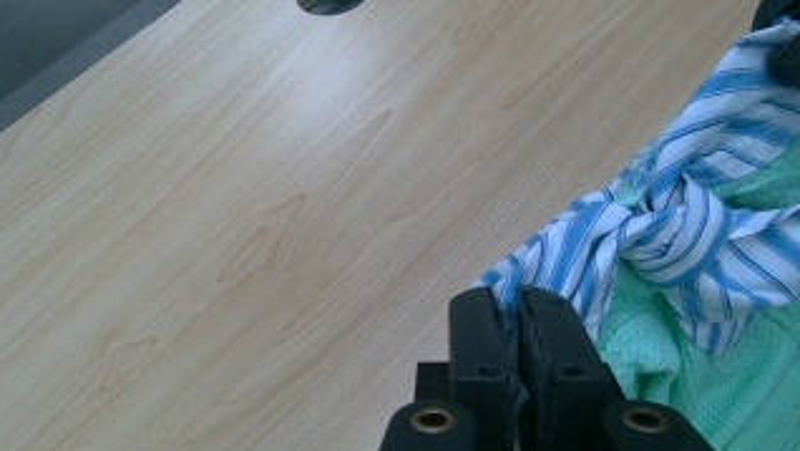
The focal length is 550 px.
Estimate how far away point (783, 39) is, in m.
0.103
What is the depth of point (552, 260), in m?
0.100
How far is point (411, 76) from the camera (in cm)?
31.6
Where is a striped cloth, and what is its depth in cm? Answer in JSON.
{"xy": [730, 258], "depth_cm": 11.8}
